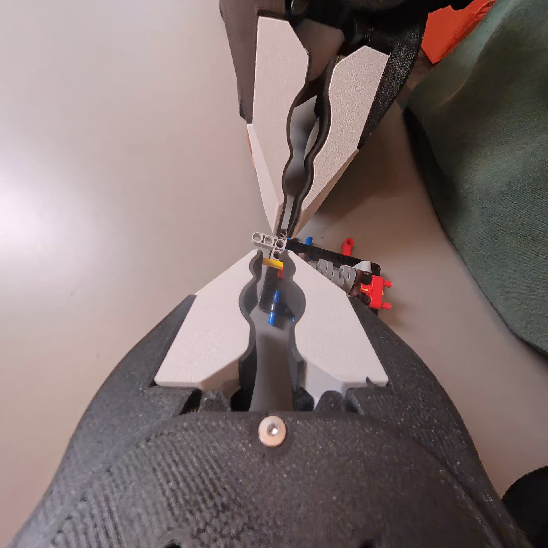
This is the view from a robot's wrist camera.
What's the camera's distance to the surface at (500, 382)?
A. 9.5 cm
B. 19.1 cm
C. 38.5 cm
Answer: B
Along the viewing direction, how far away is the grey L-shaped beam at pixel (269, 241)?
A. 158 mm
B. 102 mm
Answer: A
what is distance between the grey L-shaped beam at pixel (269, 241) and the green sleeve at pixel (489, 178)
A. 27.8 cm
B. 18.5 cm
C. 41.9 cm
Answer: B
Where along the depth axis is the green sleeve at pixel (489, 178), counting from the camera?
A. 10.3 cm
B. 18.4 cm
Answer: B
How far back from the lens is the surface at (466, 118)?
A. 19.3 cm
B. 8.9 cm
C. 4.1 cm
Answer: A
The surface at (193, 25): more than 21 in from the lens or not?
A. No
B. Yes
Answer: A
